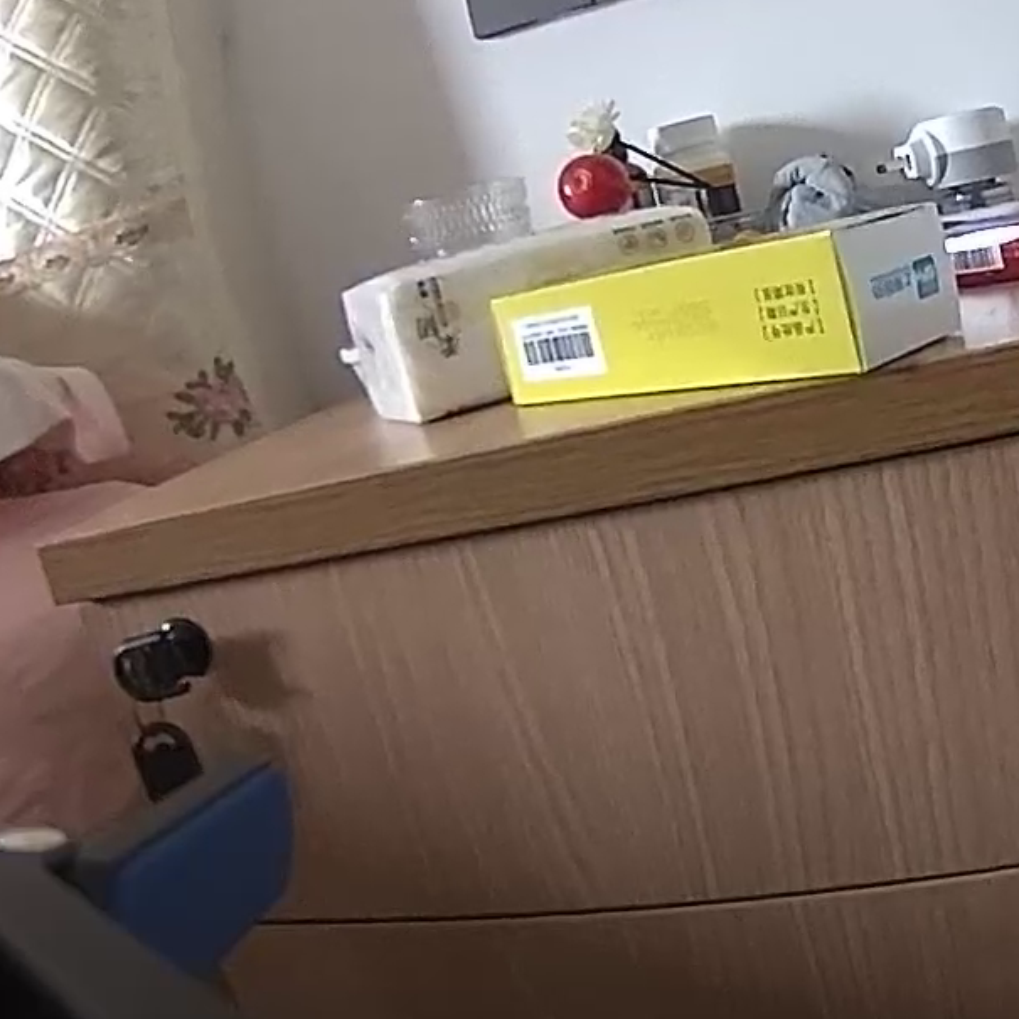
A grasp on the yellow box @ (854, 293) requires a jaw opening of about 0.04 meters.
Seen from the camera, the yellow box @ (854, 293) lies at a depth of 0.34 meters.
